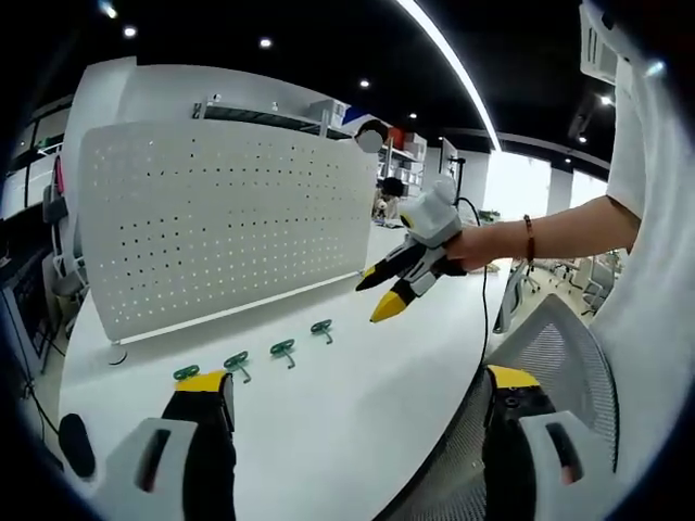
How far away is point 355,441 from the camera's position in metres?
0.207

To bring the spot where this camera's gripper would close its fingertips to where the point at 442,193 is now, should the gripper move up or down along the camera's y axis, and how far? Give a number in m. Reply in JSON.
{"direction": "up", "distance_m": 0.142}

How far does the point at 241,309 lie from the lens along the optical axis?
1.432 feet

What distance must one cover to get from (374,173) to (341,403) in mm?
585

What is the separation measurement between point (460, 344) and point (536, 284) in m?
3.754

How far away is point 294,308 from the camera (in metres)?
0.476

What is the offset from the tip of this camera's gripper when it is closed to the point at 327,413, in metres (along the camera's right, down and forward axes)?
(-0.030, 0.133, 0.119)

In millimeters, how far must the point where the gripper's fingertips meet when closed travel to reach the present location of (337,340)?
282

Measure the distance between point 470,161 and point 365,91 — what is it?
3.318 metres

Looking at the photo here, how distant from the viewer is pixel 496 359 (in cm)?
31.3

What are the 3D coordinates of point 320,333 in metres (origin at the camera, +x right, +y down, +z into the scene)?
(-0.060, 0.124, 0.407)

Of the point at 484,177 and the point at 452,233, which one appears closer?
the point at 452,233

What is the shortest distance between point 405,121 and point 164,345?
5371 millimetres

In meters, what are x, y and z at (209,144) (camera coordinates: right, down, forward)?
(-0.240, -0.202, 0.288)

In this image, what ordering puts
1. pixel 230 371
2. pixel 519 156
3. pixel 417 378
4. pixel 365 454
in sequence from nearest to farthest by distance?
pixel 365 454 → pixel 230 371 → pixel 417 378 → pixel 519 156

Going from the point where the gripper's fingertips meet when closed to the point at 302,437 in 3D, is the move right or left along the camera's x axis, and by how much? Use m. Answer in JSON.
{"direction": "left", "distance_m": 0.055}

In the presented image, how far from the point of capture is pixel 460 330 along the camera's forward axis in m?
0.447

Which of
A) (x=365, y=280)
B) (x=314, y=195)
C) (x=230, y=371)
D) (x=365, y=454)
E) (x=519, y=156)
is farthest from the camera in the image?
(x=519, y=156)

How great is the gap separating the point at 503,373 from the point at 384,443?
0.198 metres

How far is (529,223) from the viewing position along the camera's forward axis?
24.2cm

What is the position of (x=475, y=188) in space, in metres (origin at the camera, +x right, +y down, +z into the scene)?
(3.079, -1.966, 4.993)

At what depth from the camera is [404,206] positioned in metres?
0.303

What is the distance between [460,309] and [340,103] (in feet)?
10.399

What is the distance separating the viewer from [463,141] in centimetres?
486.0

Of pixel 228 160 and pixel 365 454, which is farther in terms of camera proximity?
pixel 228 160

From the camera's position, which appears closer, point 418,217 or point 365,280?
point 418,217

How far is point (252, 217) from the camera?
0.402 m
